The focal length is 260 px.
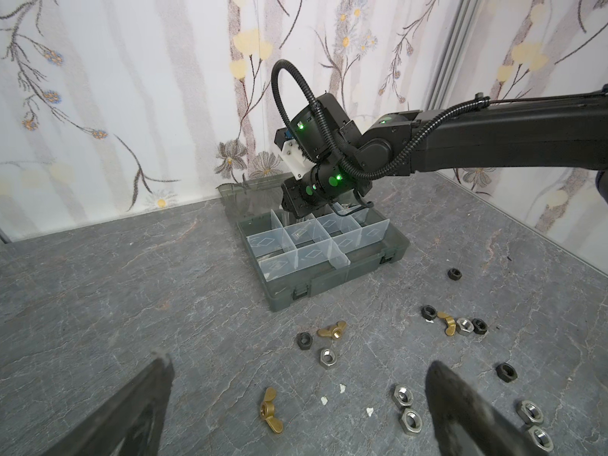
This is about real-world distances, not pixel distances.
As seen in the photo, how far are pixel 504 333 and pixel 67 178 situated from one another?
877mm

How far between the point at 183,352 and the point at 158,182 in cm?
40.8

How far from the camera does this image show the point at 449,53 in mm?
788

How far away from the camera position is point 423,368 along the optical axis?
380 millimetres

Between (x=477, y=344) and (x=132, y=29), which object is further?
(x=132, y=29)

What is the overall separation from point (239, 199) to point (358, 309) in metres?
0.398

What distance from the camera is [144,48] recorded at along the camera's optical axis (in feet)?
1.552

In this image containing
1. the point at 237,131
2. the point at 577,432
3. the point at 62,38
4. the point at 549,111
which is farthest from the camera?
the point at 237,131

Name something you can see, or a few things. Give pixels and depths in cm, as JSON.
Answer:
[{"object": "brass wing nut", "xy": [272, 411], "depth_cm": 31.5}]

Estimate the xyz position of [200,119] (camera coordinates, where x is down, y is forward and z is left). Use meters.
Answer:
(-0.238, 0.585, 0.244)

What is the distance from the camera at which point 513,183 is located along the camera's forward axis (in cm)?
74.1

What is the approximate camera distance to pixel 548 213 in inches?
27.14

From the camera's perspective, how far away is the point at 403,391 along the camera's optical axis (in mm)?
354

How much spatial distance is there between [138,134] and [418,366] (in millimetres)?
673

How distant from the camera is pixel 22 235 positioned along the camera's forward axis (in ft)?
1.754

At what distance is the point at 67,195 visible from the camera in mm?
537

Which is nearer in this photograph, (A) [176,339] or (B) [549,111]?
(B) [549,111]

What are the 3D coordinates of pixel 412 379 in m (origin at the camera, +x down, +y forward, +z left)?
(0.201, 0.368, -0.153)
